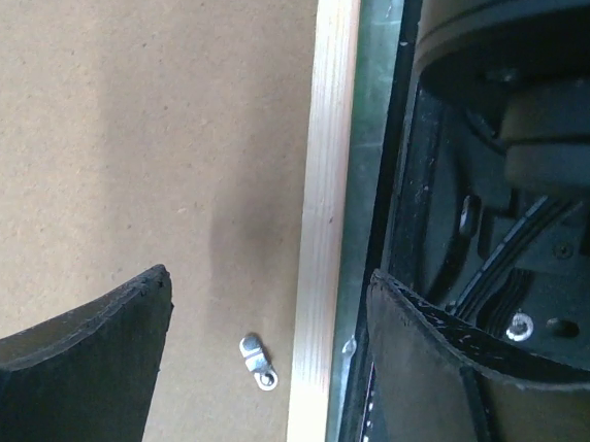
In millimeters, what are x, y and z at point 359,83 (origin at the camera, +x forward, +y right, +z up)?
(172, 25, 53)

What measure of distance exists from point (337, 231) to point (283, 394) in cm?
7.5

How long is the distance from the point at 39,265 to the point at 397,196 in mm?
167

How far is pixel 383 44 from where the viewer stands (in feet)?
0.56

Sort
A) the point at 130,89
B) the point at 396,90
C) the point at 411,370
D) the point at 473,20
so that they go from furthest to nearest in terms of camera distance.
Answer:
the point at 130,89
the point at 396,90
the point at 411,370
the point at 473,20

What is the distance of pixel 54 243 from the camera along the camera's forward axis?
20.5 centimetres

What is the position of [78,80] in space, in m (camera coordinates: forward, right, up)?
(0.196, -0.096, 0.063)

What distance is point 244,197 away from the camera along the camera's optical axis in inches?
7.31

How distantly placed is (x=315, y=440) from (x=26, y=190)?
17.3 cm

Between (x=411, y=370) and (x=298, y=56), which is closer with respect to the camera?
(x=411, y=370)

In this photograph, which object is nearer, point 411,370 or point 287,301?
point 411,370

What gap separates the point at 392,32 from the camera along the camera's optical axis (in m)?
0.17

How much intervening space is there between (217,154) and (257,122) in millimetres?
22

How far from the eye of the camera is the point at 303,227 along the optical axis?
182 mm

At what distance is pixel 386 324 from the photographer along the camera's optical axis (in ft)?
0.39

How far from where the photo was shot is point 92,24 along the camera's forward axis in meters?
0.19

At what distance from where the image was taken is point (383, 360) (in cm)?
12.1

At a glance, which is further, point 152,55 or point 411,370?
point 152,55

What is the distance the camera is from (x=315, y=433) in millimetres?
186

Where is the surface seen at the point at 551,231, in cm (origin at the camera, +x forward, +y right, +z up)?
(15.8, 9.1, -0.4)

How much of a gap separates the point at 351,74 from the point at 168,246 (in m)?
0.10

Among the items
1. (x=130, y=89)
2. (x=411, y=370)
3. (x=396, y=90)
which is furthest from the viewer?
(x=130, y=89)

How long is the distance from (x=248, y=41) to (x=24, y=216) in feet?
0.44
